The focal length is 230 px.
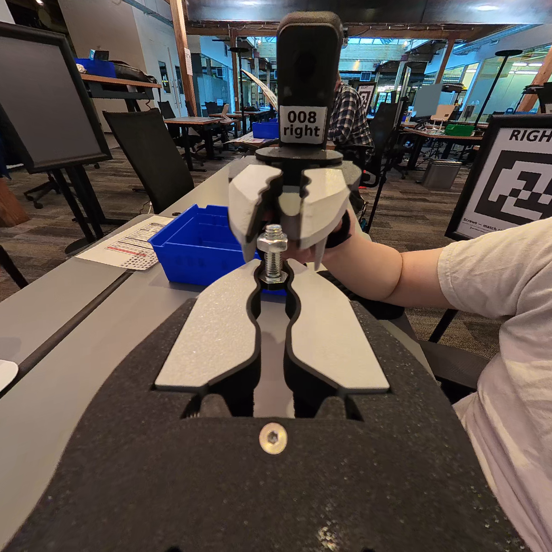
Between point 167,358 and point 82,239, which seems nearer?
point 167,358

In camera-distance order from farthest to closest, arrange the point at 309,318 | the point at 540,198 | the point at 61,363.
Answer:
1. the point at 540,198
2. the point at 61,363
3. the point at 309,318

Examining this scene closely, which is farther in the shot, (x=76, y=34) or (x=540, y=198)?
(x=76, y=34)

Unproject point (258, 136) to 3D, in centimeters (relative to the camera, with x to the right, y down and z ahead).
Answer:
(-13.6, -110.5, 184.1)

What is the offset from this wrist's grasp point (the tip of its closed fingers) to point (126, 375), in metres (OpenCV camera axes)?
(-0.041, 0.036, -0.079)

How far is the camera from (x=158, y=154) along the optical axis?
1177 mm

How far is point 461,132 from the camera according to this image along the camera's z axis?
11.591 ft

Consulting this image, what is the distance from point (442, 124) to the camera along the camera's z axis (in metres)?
4.228

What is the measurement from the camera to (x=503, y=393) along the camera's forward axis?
0.923 feet

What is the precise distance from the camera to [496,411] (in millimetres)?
280

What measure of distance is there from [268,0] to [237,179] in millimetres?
6780

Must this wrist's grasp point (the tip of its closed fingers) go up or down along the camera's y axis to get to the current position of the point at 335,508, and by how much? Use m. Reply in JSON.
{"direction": "down", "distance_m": 0.048}

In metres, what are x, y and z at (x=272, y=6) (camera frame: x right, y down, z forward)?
(-0.075, -5.232, 4.496)

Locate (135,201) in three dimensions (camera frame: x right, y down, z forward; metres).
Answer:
(-1.753, -0.933, 2.885)

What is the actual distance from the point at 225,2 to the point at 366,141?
17.163 ft

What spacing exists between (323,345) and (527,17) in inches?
293.74

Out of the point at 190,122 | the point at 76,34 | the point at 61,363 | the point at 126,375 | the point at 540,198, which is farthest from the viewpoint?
the point at 76,34

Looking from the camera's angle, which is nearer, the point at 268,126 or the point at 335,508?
the point at 335,508

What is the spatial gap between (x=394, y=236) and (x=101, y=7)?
762.2 centimetres

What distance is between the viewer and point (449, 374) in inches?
18.19

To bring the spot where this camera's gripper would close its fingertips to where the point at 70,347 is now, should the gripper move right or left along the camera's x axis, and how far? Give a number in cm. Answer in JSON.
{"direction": "left", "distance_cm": 31.7}

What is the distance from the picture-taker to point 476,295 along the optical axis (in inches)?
12.30

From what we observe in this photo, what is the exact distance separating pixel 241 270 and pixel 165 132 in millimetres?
1532

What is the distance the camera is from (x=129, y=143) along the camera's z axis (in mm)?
1005

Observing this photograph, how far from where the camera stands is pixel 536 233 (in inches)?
10.76

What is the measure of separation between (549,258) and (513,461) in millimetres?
220

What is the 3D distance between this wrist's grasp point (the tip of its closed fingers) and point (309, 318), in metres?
0.064
